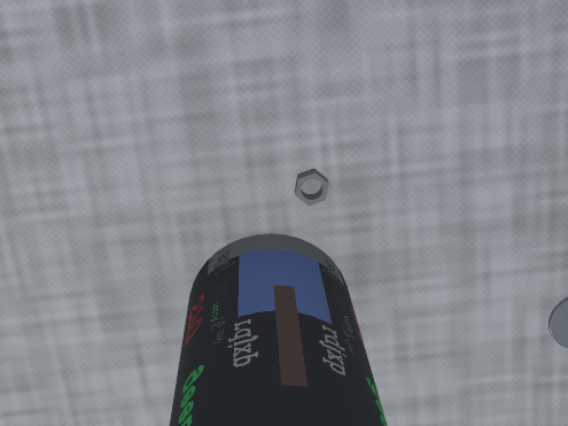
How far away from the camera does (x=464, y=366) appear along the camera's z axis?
260mm

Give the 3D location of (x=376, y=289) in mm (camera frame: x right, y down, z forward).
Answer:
(31, 26, 247)

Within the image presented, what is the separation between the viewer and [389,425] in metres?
0.267

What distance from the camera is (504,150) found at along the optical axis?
232mm

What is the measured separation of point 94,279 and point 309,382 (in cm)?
10.8

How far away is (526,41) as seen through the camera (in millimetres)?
220

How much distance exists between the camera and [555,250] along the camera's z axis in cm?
24.5

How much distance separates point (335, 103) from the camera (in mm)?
224

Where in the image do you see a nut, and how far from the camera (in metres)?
(317,195), 0.231 metres

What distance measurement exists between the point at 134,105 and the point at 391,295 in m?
0.105

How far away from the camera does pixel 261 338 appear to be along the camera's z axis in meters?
0.175

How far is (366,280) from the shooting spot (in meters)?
0.246

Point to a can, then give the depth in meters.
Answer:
(275, 381), 0.158 meters

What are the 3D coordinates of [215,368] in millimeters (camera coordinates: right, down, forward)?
(-16, 36, 170)

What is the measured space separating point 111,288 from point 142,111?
61 mm

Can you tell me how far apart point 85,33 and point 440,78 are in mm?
107
